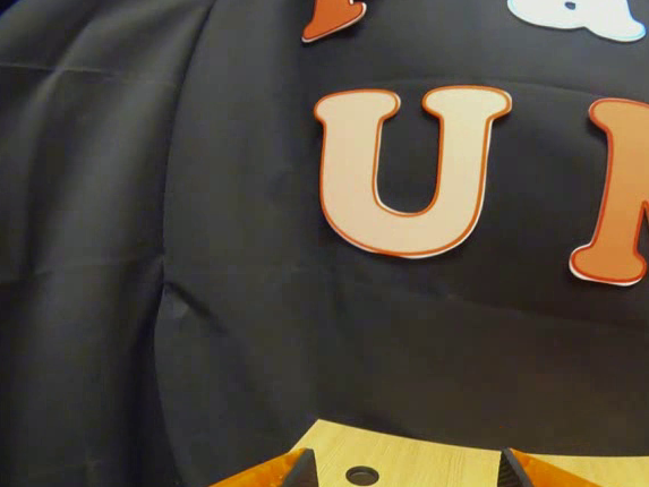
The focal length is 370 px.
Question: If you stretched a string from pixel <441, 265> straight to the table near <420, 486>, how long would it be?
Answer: Around 41.1 centimetres

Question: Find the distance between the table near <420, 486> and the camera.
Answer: Around 43.4 centimetres

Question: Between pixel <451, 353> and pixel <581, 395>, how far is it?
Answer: Around 25.6 centimetres

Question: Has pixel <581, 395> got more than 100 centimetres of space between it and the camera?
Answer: No

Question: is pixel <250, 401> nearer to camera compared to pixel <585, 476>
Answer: No

